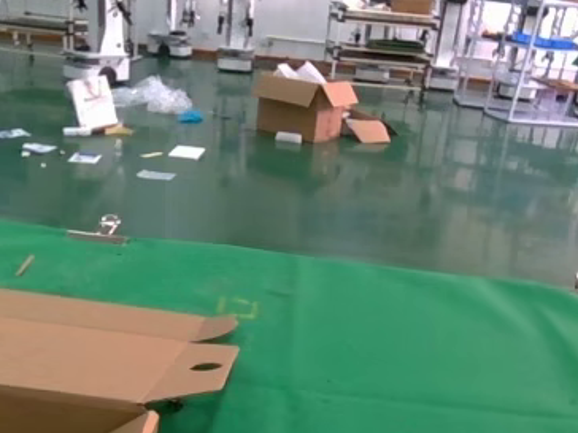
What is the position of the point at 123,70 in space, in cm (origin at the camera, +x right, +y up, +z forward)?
(-140.3, 122.5, 531.3)

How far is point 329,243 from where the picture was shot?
9.301 ft

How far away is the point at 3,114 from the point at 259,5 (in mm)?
2724

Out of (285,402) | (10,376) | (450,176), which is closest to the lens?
(10,376)

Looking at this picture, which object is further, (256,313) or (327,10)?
(327,10)

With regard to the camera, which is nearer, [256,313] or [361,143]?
[256,313]

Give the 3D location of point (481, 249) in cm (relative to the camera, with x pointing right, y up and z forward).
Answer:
(89.4, -15.9, 291.7)

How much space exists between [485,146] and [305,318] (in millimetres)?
4159

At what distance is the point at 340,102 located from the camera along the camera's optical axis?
4265mm

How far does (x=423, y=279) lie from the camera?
72.1cm

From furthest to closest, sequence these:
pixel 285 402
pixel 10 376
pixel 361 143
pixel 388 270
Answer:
pixel 361 143 → pixel 388 270 → pixel 285 402 → pixel 10 376

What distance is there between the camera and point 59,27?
5.676 meters

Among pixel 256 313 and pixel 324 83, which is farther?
pixel 324 83

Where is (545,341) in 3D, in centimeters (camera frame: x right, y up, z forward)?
(25.0, -12.3, 60.6)

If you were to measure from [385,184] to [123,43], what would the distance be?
2.872 metres

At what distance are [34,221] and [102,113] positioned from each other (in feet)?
4.904

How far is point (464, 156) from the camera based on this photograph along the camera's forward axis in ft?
13.977

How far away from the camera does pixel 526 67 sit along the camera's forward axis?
536.7 centimetres

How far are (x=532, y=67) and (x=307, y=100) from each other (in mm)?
2567

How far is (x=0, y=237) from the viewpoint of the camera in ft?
2.321

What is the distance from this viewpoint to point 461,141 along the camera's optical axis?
15.001 ft

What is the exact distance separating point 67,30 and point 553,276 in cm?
458.7

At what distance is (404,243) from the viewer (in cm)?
291.3
